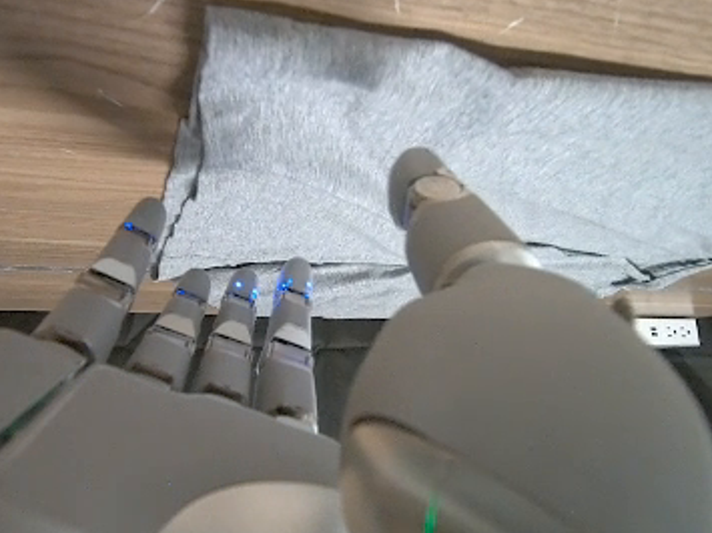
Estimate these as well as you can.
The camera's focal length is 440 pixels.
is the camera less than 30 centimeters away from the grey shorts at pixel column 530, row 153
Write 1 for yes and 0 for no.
1
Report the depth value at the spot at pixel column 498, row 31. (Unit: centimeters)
16.2
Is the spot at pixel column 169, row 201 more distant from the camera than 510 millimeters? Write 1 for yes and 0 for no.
0
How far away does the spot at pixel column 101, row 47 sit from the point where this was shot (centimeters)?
13.8
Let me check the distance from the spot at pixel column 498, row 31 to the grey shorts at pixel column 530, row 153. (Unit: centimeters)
7.6
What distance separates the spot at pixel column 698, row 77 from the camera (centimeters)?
20.3
